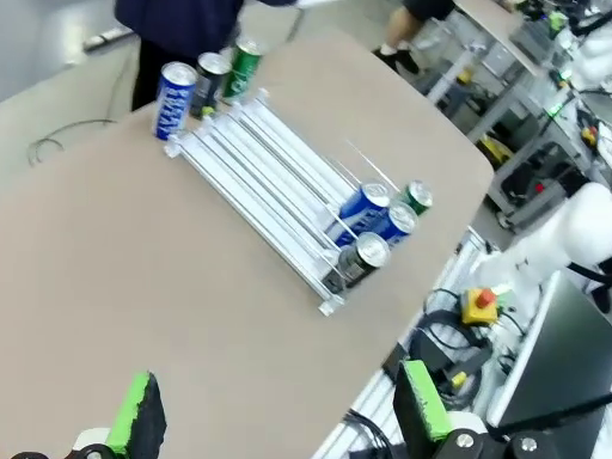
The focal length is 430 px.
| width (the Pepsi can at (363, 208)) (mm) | 52 |
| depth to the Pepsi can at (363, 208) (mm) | 615 |
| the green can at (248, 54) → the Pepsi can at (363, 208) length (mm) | 331 |
